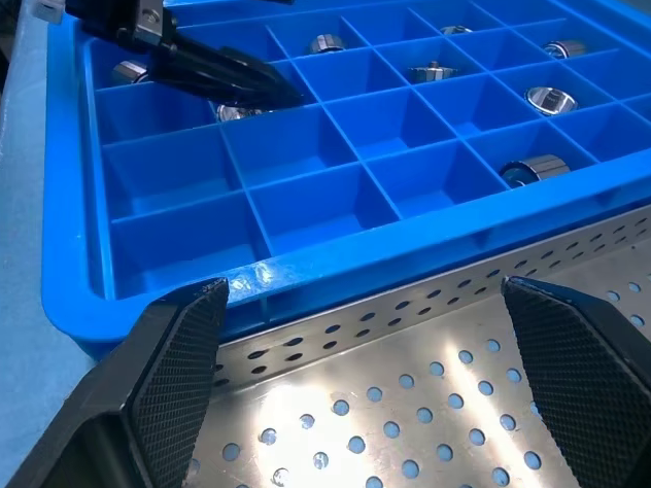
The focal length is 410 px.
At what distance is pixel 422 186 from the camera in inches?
8.90

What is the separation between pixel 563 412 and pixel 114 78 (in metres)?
0.285

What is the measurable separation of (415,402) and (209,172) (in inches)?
6.26

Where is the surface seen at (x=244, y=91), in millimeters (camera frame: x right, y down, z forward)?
(-42, -80, 211)

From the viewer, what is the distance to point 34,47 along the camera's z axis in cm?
33.6

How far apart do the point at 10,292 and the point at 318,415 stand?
0.159m

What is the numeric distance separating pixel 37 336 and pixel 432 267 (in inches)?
7.04

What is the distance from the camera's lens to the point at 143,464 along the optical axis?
0.061 meters

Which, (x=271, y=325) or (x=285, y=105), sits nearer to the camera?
(x=271, y=325)

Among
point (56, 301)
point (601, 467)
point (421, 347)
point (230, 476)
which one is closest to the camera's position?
point (601, 467)

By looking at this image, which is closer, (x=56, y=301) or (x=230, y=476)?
(x=56, y=301)

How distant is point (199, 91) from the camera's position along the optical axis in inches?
8.16

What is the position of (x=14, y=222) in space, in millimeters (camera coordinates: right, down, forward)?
(-170, -12, 217)

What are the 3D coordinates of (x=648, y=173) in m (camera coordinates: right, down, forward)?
(0.133, -0.029, 0.167)

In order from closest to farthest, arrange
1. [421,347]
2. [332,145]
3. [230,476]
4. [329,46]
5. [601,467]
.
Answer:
[601,467]
[230,476]
[421,347]
[332,145]
[329,46]

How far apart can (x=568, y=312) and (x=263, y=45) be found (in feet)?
0.891

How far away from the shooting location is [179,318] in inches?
2.94

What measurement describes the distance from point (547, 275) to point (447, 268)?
73 millimetres

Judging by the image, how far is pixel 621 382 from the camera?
2.52 inches

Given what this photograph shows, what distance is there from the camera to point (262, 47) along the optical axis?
28.4 centimetres

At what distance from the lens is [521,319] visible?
3.77 inches

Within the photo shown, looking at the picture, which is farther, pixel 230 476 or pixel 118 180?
pixel 118 180

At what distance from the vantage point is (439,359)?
0.602 ft
